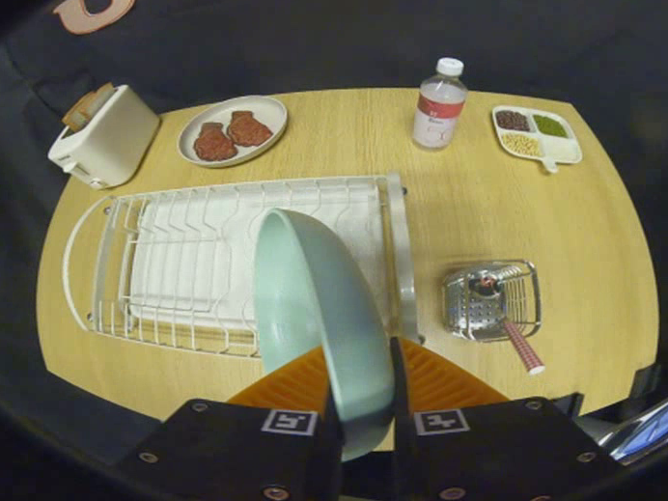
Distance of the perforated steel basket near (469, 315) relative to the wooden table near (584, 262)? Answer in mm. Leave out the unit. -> 221
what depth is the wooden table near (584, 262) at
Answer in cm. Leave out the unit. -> 35.8
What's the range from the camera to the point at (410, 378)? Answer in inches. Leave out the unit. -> 4.2
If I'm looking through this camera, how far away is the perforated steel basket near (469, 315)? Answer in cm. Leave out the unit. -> 33.3
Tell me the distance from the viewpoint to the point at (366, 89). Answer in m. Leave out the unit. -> 0.483
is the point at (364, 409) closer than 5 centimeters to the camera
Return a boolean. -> false
